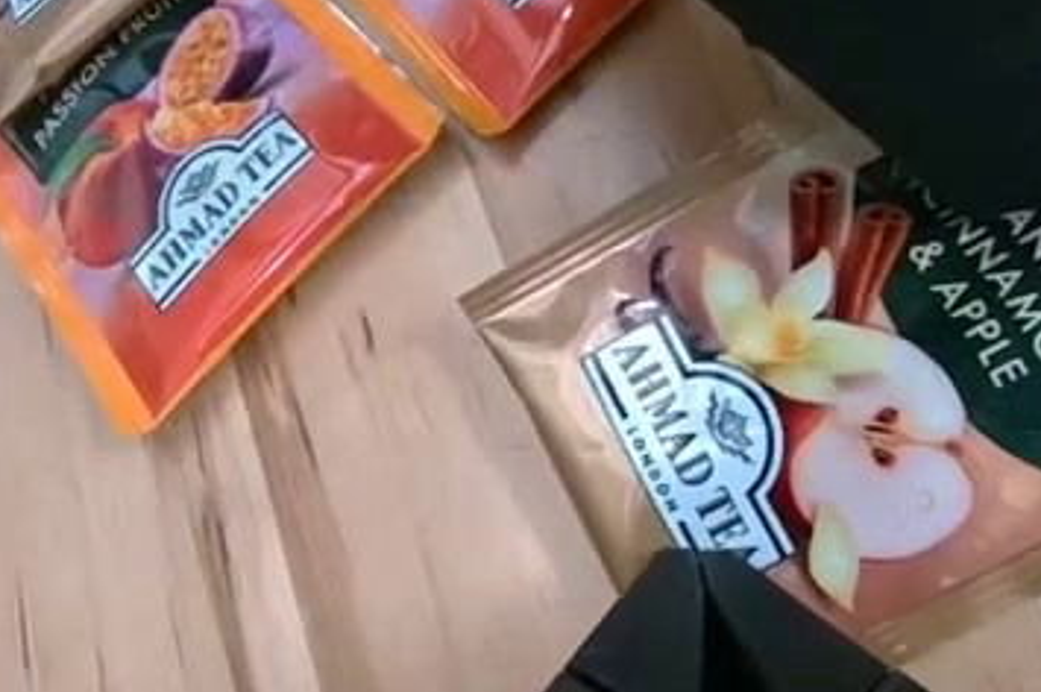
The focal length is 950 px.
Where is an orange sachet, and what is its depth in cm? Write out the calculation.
Position in the image: (174, 177)
Edges: (36, 286), (378, 53)
Size in the image = sqrt((378 - 36)**2 + (286 - 53)**2) = 414 px
Real size ~ 6.6 cm
Depth = focal length * real size / size in the image = 950 * 6.6 / 414 = 15.1 cm
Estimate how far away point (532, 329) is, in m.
0.127
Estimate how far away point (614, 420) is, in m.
0.121
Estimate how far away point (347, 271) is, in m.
0.137
